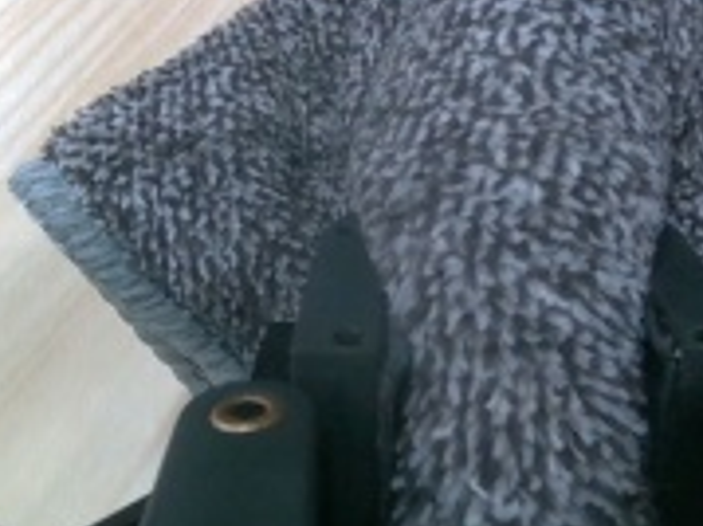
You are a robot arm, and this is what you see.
How far is it from point (555, 296) over to point (198, 367), in centimeters? Spell it out.

six centimetres

Looking at this photo, would you say point (555, 296) is nearer to the camera than point (198, 367)? Reply YES or NO.

YES

Point (378, 461): more than 10 centimetres from the lens or not? Reply YES or NO.

NO

From where this photo was taken, how far away is point (324, 186), in centimeters? Spell it out.

twelve centimetres

Who is nearer to the camera, point (583, 221) or point (300, 166)?

point (583, 221)

Tell me how far into the scene point (543, 449) sits, measured from the camera. [centimeters] Spell it out.

seven centimetres

